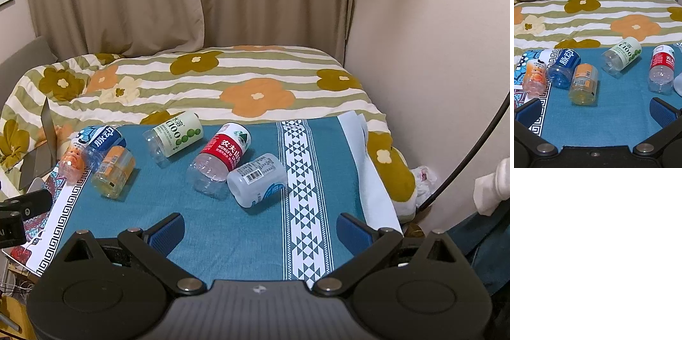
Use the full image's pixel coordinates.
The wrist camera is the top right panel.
Tell me if the orange cup seen at (583, 84) would slide into a 3 cm opening without touching the sides. Yes or no?
Answer:
no
If you measured the orange cup seen at (583, 84) with a tape, what would you get along its longest side?
Answer:
9.4 cm
camera to the blue cup seen at (563, 66) distance pls
Answer:
38.6 cm
Can you tell me whether the orange cup seen at (583, 84) or the green-label cup seen at (622, 58) is closer to the camera?
Answer:
the orange cup
The blue cup seen at (563, 66) to the green-label cup seen at (622, 58), how far?
Answer:
14.0 cm
